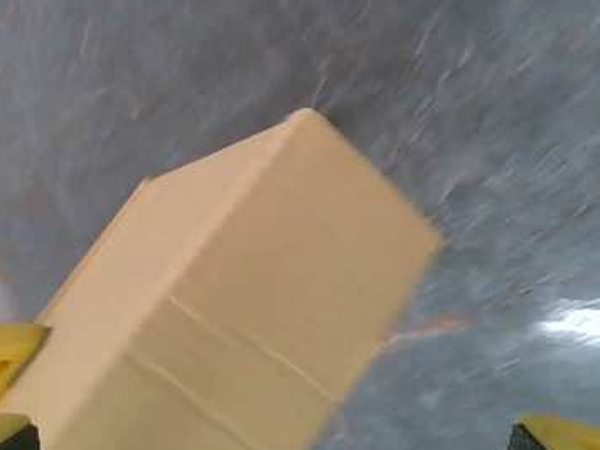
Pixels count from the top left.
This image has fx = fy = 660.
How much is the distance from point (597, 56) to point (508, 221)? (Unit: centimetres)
around 5.4 centimetres
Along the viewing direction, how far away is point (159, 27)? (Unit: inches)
around 11.4 inches
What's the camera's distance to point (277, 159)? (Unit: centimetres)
around 12.4 centimetres
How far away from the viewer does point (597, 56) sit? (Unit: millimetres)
around 158 millimetres
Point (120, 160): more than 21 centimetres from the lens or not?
yes
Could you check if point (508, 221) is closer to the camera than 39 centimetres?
yes
